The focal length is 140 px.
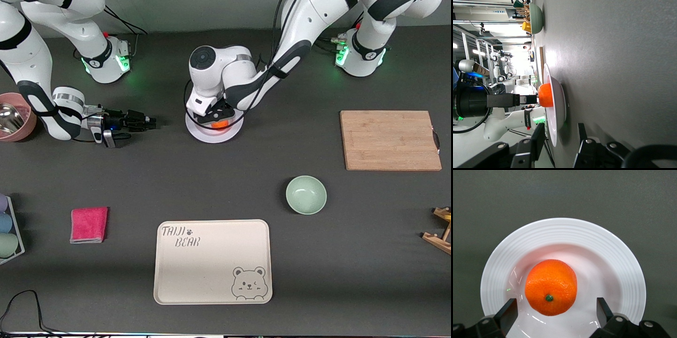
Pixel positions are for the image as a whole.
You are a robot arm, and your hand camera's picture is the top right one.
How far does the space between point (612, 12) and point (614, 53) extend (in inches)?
1.39

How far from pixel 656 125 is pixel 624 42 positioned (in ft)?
0.21

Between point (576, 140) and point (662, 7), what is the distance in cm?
24.4

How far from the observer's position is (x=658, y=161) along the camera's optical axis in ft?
0.28

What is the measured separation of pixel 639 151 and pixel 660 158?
14 millimetres

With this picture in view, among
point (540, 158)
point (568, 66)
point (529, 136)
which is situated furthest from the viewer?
point (529, 136)

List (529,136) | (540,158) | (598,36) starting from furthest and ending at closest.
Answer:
(529,136) → (540,158) → (598,36)

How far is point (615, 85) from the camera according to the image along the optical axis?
123mm

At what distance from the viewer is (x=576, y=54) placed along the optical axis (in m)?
0.22

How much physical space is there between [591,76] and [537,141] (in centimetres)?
9.8

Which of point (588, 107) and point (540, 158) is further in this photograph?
point (540, 158)

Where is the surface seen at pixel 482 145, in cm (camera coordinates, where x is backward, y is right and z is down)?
(-96.5, -59.8, 43.6)

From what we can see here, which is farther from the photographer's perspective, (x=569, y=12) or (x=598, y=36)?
(x=569, y=12)

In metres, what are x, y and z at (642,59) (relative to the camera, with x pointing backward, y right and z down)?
(-0.091, 0.052, -0.017)

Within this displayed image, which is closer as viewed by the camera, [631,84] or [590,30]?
[631,84]

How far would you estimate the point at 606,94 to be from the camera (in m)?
0.14

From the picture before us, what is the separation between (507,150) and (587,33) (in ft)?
0.51

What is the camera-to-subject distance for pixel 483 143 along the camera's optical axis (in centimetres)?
97.3

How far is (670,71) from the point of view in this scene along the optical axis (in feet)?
0.24

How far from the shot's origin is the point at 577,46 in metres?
0.21

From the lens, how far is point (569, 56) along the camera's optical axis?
10.15 inches

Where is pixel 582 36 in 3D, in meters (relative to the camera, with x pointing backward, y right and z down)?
(-0.188, 0.023, -0.067)

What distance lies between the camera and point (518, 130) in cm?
100.0
